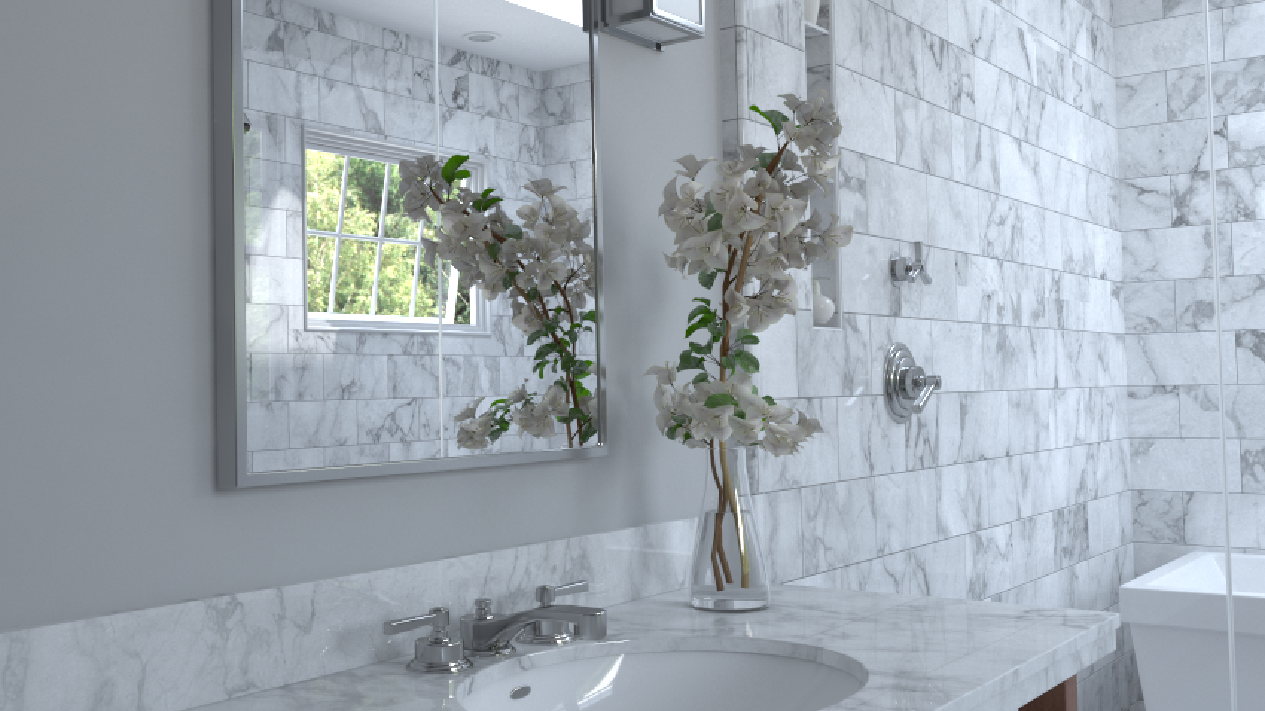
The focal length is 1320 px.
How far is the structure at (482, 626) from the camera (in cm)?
162.5
